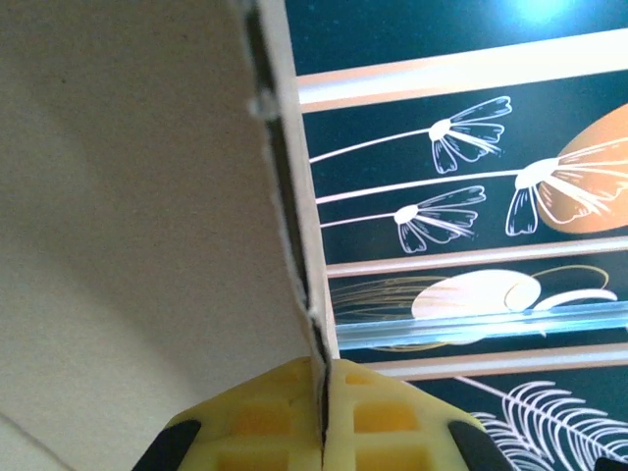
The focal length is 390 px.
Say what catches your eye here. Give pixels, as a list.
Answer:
- sheet [129, 196]

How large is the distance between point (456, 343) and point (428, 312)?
0.333 feet

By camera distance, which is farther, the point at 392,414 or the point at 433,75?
the point at 433,75

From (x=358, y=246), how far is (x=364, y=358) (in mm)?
348

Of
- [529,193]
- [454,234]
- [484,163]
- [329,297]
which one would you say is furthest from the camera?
[329,297]

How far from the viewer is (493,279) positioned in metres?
0.714

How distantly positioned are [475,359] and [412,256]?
1.113 feet

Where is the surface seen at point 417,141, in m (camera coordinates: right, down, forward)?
(0.122, -0.111, 0.448)

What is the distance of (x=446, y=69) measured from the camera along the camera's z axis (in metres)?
0.375

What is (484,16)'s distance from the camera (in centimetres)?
33.6

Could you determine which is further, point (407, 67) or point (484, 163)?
point (484, 163)

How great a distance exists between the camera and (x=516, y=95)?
1.318 feet

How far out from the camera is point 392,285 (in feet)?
2.365

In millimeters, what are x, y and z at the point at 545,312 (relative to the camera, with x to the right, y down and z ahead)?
(502, 161, 830)

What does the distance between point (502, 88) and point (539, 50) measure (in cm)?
4.4

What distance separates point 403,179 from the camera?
0.497 metres

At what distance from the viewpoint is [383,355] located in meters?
0.851

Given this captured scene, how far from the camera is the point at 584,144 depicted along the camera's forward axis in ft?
1.501
